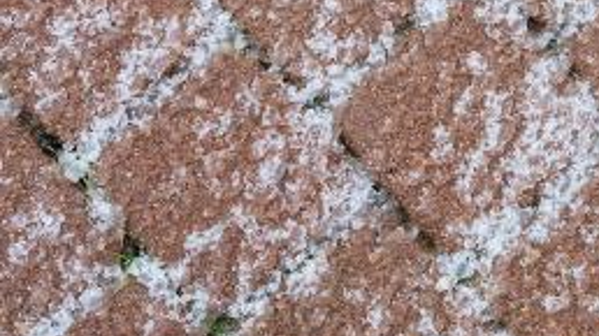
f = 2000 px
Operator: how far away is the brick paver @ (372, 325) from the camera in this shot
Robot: 92.0 centimetres
